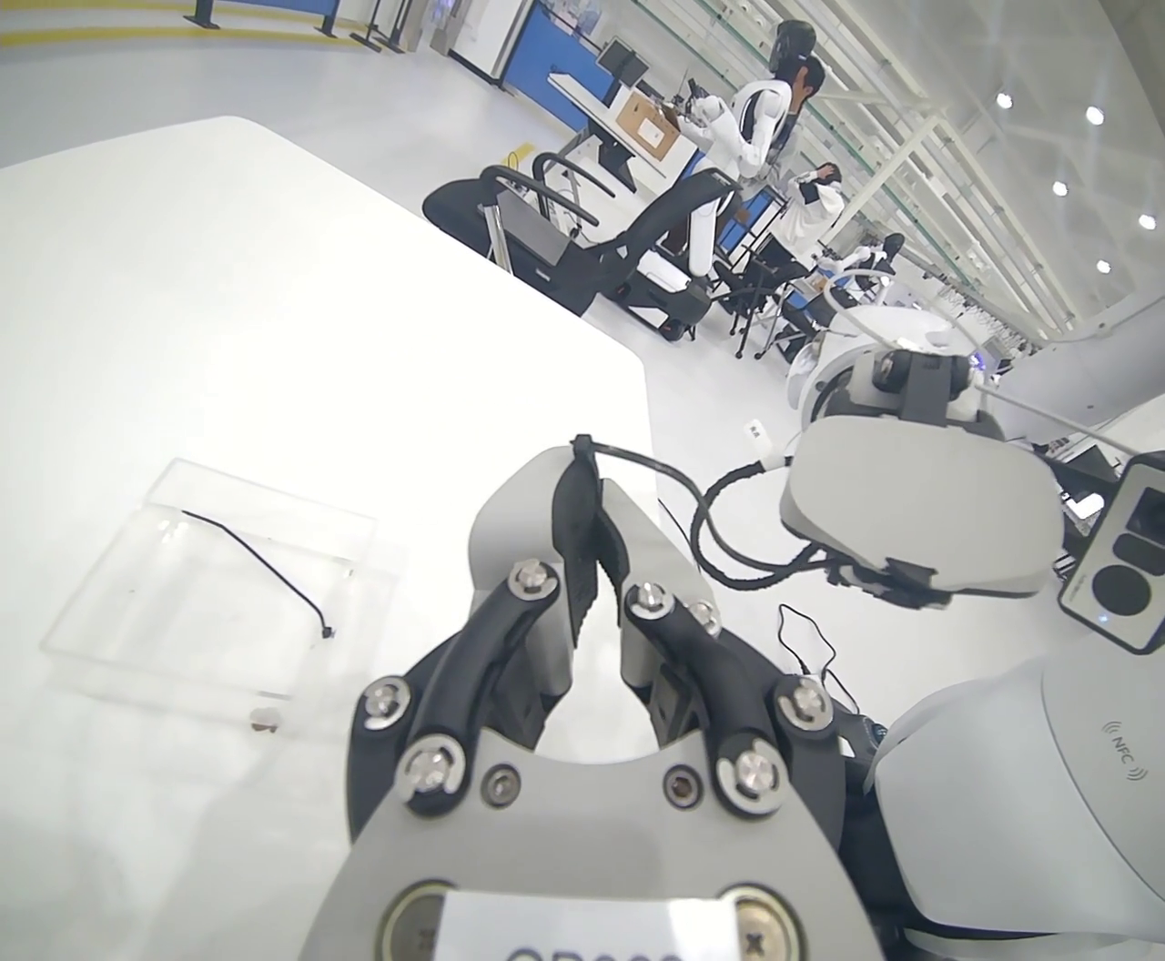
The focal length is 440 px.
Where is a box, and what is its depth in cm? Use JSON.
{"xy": [641, 118], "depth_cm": 205.8}
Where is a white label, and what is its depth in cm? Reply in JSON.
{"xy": [479, 925], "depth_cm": 4.5}
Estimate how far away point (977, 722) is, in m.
0.35
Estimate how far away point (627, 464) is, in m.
0.46
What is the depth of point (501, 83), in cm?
389.5
